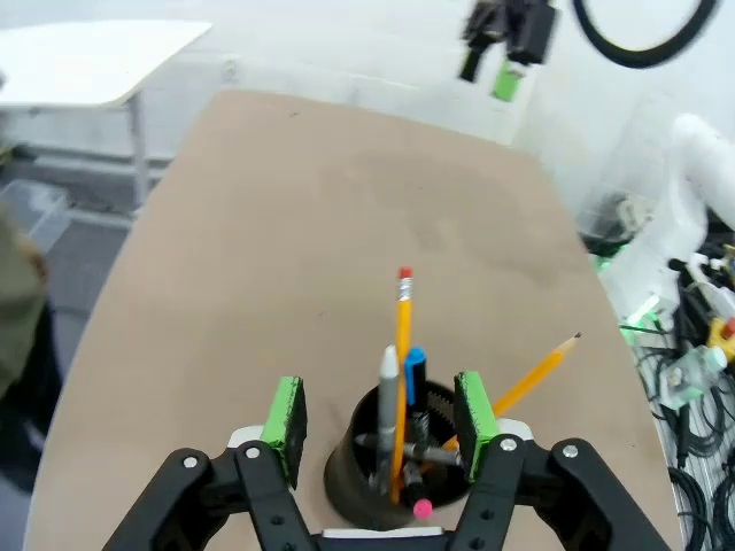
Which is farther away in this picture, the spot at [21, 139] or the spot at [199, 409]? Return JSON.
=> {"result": "spot at [21, 139]"}
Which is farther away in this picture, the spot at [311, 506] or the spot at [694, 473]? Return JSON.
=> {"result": "spot at [694, 473]"}
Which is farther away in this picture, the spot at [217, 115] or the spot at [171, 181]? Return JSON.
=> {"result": "spot at [217, 115]"}
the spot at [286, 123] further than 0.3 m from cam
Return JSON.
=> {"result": true}
